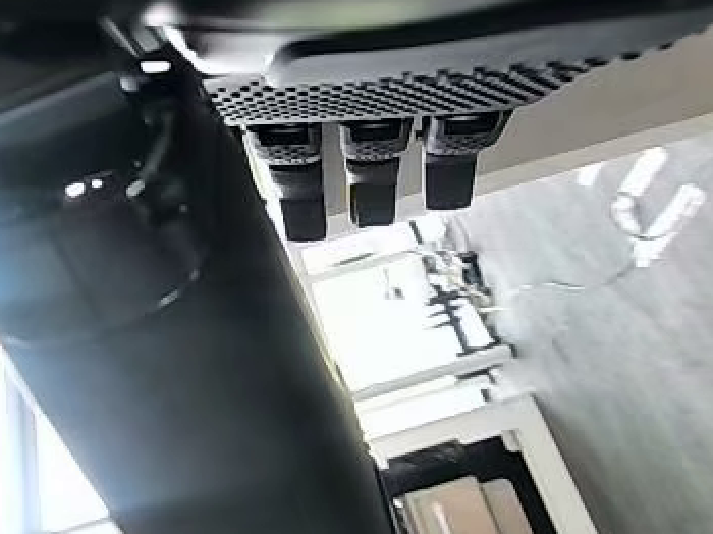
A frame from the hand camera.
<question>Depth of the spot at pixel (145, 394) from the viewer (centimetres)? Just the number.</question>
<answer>6.3</answer>
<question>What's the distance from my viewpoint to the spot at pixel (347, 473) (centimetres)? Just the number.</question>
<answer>7.4</answer>
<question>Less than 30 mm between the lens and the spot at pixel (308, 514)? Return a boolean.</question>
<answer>false</answer>
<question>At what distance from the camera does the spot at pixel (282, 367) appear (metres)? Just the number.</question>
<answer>0.067</answer>
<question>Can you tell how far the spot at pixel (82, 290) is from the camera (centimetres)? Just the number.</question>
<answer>5.8</answer>
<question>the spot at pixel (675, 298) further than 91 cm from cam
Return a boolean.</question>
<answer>true</answer>
